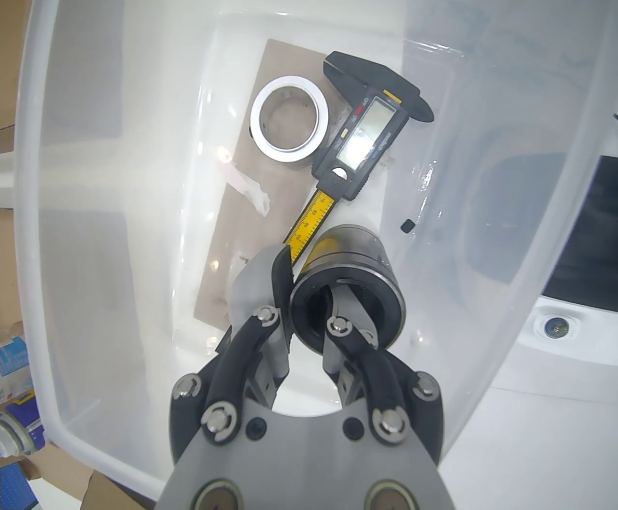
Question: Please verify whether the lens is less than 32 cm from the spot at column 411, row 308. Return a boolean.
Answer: true

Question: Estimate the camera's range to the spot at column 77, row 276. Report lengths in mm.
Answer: approximately 163 mm

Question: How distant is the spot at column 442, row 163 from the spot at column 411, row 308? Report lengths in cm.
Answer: approximately 9.6 cm

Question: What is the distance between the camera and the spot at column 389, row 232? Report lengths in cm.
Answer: approximately 15.2 cm

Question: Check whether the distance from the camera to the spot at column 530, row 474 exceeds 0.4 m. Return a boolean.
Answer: true

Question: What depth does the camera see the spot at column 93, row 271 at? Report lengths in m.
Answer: approximately 0.174 m

